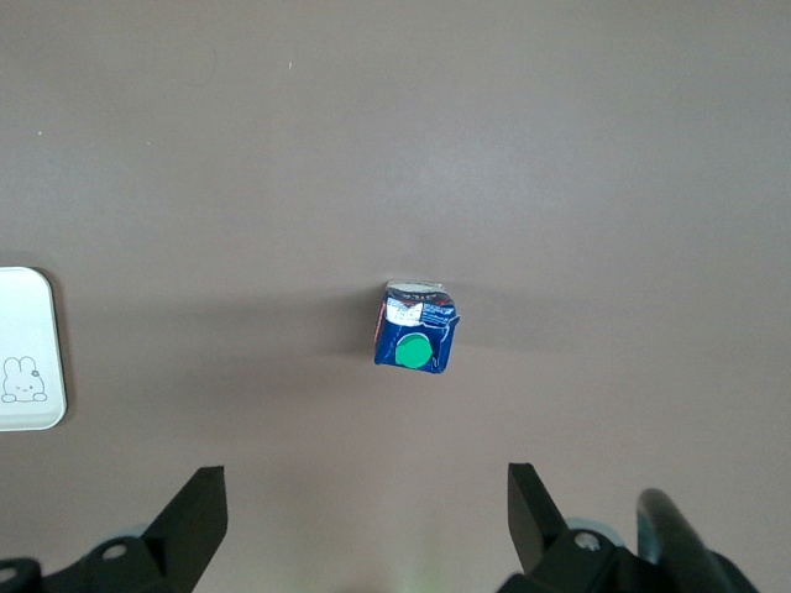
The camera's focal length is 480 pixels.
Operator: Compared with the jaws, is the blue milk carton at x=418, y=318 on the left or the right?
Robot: right
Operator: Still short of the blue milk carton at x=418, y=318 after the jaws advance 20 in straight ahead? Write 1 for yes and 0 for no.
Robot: 0
